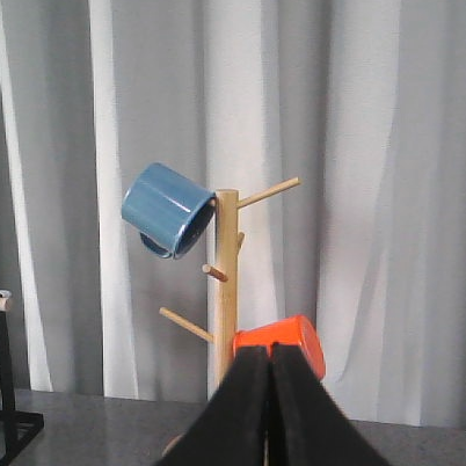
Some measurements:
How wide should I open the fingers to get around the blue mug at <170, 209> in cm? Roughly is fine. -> 8 centimetres
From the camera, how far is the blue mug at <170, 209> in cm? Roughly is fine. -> 54 centimetres
